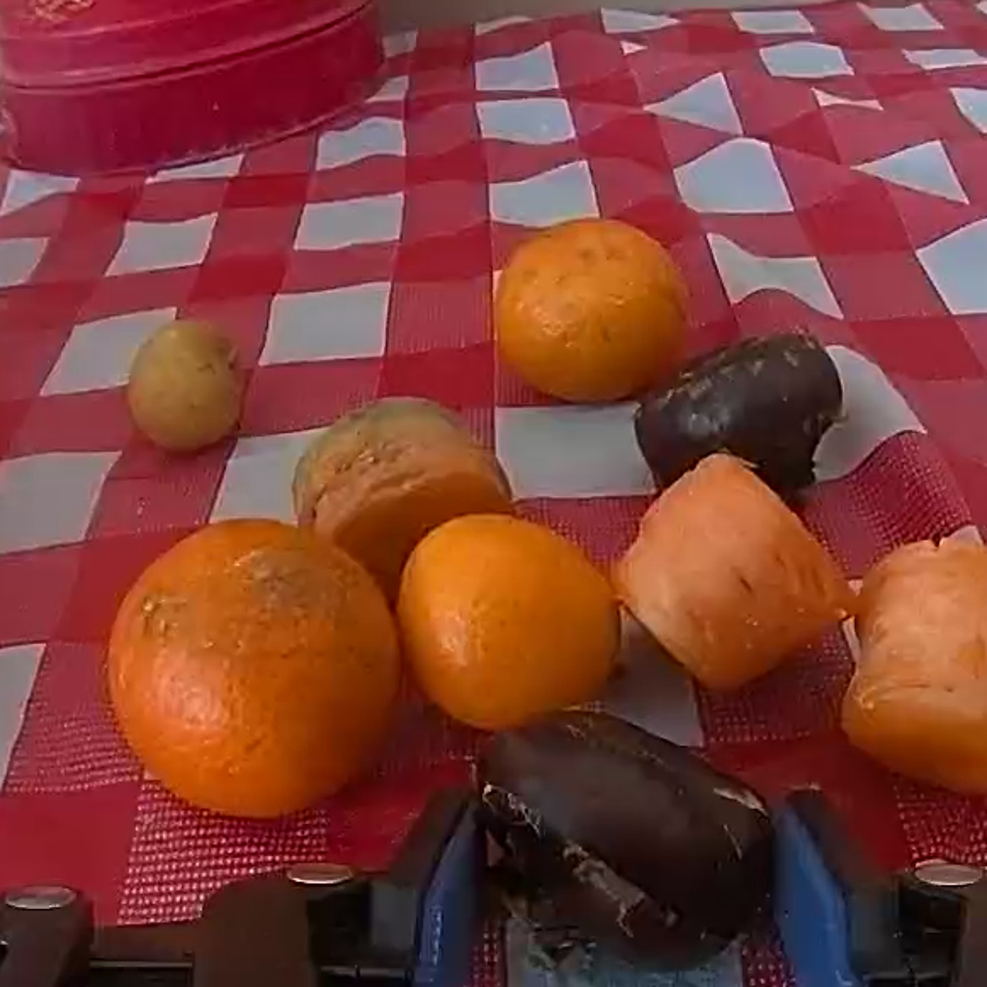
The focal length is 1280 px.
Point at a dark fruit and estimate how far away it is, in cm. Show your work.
Position in the image: (629, 846)
Edge pixels: (595, 944), (645, 731)
Apparent size = √((645 − 595)² + (944 − 731)²) = 219 px
Real size ≈ 2.4 cm
Depth = focal length × real size ÷ apparent size = 1280 × 2.4 ÷ 219 = 14.0 cm
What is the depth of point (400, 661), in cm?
17.9
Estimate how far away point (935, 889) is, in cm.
10.1
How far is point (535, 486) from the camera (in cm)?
23.7
